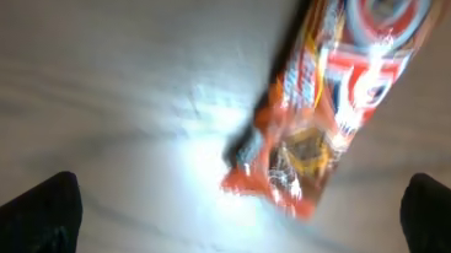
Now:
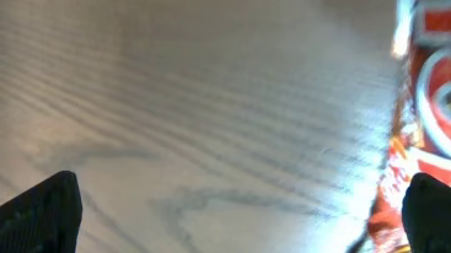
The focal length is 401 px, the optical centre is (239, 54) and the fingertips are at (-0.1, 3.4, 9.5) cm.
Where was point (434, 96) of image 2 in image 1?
out of view
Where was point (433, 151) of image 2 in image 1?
[350, 43]
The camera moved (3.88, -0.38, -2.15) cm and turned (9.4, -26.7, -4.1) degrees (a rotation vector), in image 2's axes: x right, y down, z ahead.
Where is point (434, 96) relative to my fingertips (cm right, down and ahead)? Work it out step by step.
Match in image 1: out of view, so can't triangulate
Depth by eye ≈ 11.6 cm
Right of the camera = (x − centre x) × depth / focal length = (434 − 239) × 11.6 / 401 = 5.6 cm
Down from the camera = (y − centre y) × depth / focal length = (96 − 54) × 11.6 / 401 = 1.2 cm
Offset = (right, down, depth) − fingertips = (5.6, 1.2, 11.6) − (-0.1, 3.4, 9.5) = (5.7, -2.2, 2.1) cm
Between the fingers? no
